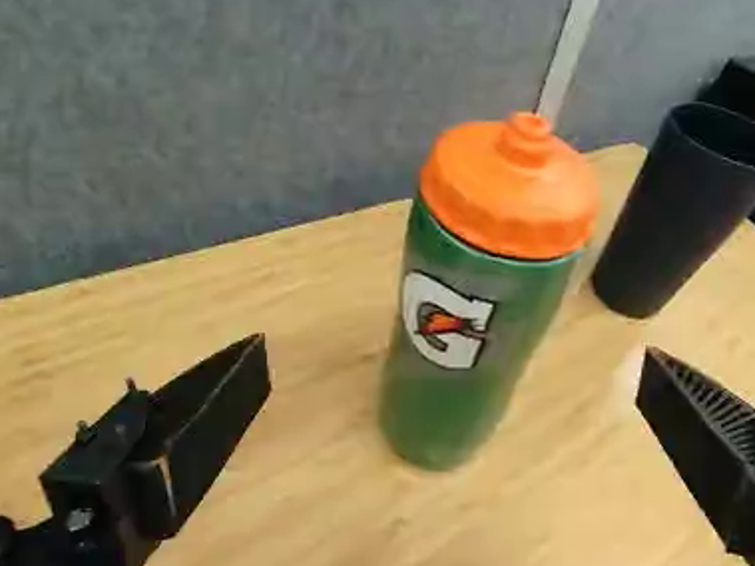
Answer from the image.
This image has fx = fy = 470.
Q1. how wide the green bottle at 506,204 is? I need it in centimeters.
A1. around 6.5 centimeters

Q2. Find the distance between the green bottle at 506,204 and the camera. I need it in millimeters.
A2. around 162 millimeters

